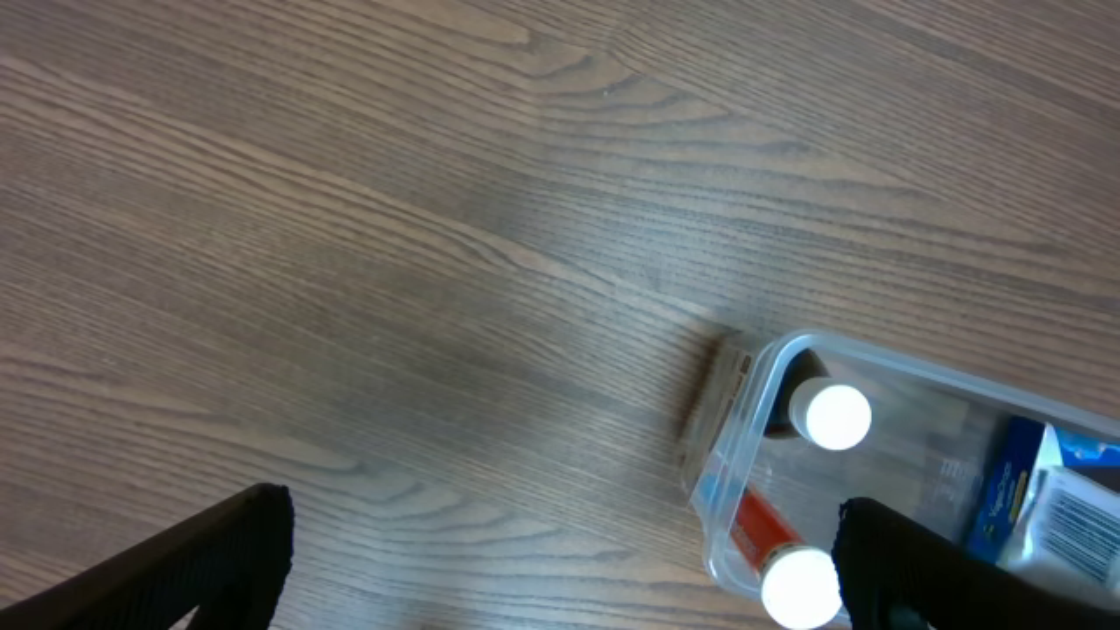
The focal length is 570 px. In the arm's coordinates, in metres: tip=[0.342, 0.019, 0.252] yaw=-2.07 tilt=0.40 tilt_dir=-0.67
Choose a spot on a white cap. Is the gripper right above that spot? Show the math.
White cap: at (830, 408)
Going straight down, the gripper lands at: (529, 344)
Offset right in the image ≈ 0.128 m
Offset up in the image ≈ -0.014 m
Image right, in the arm's axes = (cos(yaw), sin(yaw)) = (cos(-2.07), sin(-2.07)) = (-0.479, -0.878)
Image up, in the arm's axes = (-sin(yaw), cos(yaw)) = (0.878, -0.479)
Move = offset right × image right + offset up × image up = 0.128 × (-0.479, -0.878) + (-0.014) × (0.878, -0.479) = (-0.074, -0.106) m
New position = tip + move = (0.342, 0.019) + (-0.074, -0.106) = (0.268, -0.087) m
Distance to move = √((-0.074)² + (-0.106)²) = 0.129 m
Lined up (within 0.02 m)? 0.129 ≥ 0.02, so no
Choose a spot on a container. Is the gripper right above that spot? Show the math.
Container: at (916, 466)
Going straight down, the gripper lands at: (529, 344)
Offset right in the image ≈ 0.257 m
Offset up in the image ≈ -0.080 m
Image right, in the arm's axes = (cos(yaw), sin(yaw)) = (cos(-2.07), sin(-2.07)) = (-0.479, -0.878)
Image up, in the arm's axes = (-sin(yaw), cos(yaw)) = (0.878, -0.479)
Move = offset right × image right + offset up × image up = 0.257 × (-0.479, -0.878) + (-0.080) × (0.878, -0.479) = (-0.193, -0.187) m
New position = tip + move = (0.342, 0.019) + (-0.193, -0.187) = (0.149, -0.168) m
Distance to move = √((-0.193)² + (-0.187)²) = 0.269 m
Lined up (within 0.02 m)? 0.269 ≥ 0.02, so no
